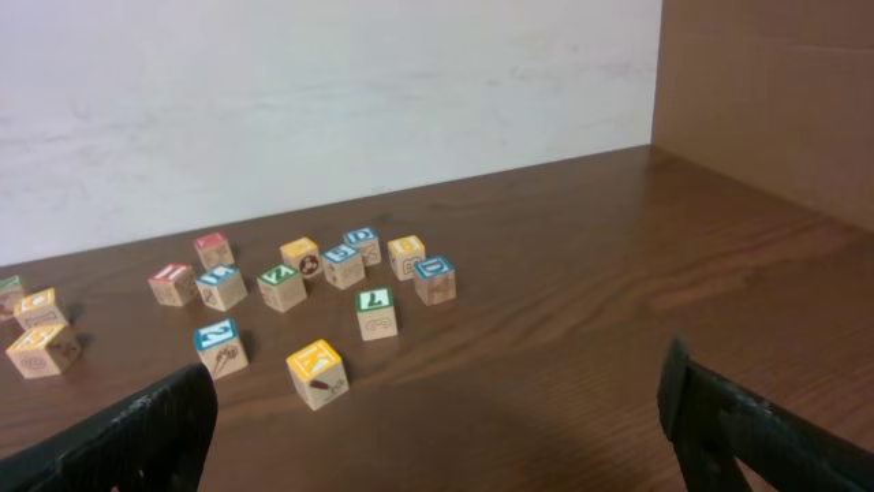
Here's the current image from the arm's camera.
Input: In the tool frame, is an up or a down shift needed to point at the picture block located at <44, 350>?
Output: It's down.
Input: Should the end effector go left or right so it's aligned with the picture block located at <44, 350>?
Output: Hmm, left.
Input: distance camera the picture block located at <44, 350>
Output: Its depth is about 350 mm.
